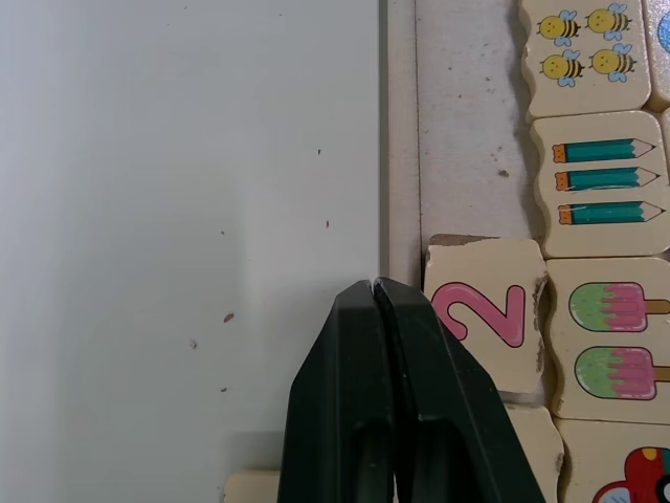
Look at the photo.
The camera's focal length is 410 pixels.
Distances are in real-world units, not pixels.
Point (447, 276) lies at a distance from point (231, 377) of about 64mm.
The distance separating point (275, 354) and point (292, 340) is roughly 6mm.
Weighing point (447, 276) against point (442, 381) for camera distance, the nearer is point (442, 381).
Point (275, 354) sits 111mm from the camera.
